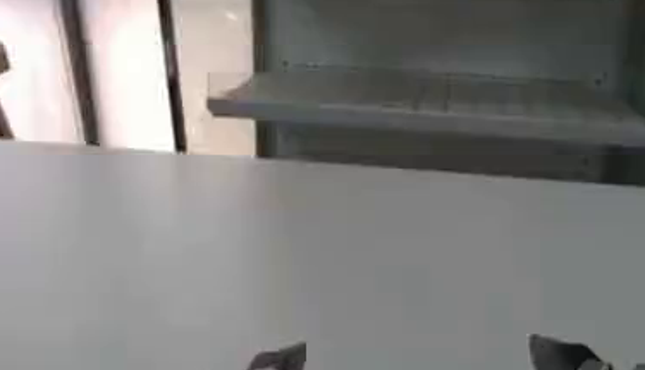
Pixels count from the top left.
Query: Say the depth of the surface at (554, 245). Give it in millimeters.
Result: 422
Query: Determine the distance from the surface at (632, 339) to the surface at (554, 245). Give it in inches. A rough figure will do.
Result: 5
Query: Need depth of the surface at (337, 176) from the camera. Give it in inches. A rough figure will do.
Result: 23
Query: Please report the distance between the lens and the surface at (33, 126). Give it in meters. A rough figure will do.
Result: 2.13
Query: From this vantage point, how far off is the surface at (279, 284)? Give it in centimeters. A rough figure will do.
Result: 38
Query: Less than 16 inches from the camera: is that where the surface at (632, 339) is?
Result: yes
